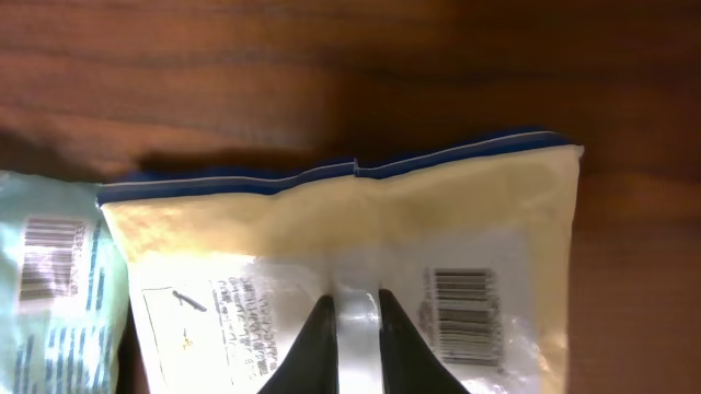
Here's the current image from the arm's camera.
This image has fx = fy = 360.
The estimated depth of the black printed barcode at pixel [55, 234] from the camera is 10.2cm.
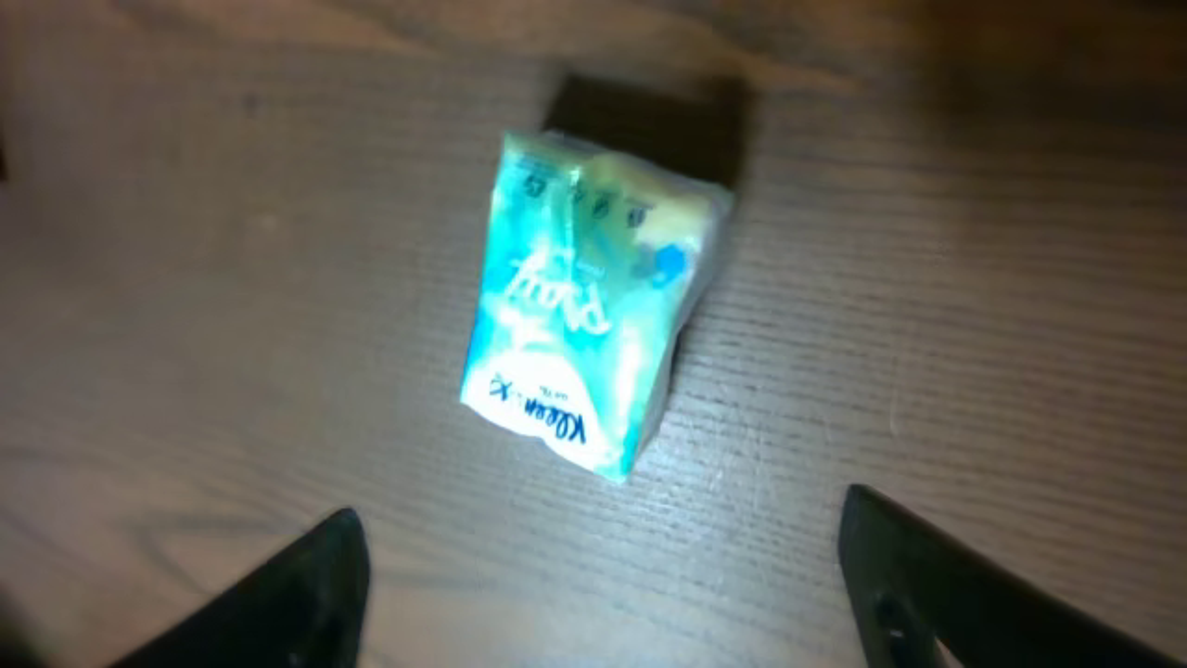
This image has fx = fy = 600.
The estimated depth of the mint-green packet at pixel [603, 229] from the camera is 12.5cm.
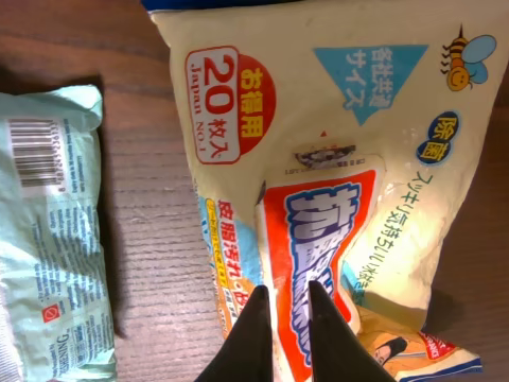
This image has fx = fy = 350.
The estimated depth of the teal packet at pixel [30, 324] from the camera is 11.6cm.
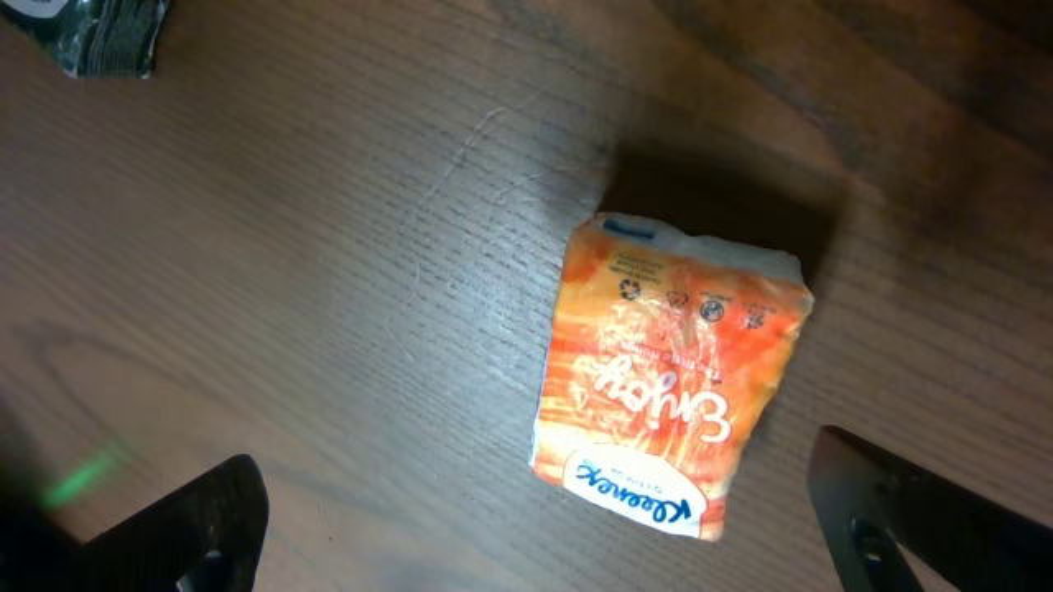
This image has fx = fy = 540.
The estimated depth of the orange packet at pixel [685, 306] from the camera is 11.1cm.
